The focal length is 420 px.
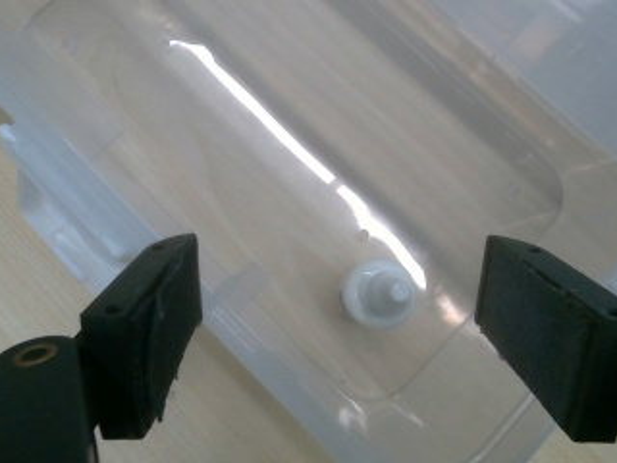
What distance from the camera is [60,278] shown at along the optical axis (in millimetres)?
228

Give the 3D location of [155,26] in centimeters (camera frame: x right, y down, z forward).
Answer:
(-9.3, -12.5, 25.1)

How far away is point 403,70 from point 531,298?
20.1cm

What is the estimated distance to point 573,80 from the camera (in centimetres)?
25.5

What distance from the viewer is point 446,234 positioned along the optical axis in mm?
238

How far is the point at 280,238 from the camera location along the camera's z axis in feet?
0.771

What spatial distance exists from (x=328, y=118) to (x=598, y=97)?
0.163 meters

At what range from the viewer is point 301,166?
0.241 meters

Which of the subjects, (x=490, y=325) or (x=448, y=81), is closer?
(x=490, y=325)

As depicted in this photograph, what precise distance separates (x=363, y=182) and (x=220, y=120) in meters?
0.091

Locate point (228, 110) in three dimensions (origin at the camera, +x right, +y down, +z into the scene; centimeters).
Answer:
(-4.7, -7.1, 24.5)

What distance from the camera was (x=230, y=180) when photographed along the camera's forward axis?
23.9 cm

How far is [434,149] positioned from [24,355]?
227 millimetres

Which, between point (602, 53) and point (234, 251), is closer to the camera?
point (234, 251)

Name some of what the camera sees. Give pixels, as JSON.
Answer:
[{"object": "transparent box floor", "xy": [278, 222]}]

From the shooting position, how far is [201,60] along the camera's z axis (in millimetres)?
249

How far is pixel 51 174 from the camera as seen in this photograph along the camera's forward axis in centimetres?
13.6

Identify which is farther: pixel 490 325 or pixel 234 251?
pixel 234 251
